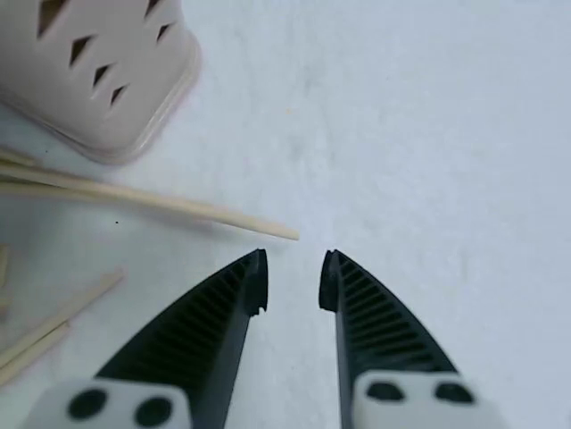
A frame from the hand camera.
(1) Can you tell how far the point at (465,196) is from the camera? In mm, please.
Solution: 204 mm or so.
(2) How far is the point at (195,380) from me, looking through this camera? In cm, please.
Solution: Estimated at 8.1 cm.
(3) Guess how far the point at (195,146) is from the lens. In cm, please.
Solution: 18.9 cm from the camera.
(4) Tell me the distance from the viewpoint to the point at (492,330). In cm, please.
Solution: Around 19.9 cm.
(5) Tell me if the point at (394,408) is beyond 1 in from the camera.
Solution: yes
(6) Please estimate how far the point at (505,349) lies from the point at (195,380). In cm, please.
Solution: My estimate is 17.4 cm.
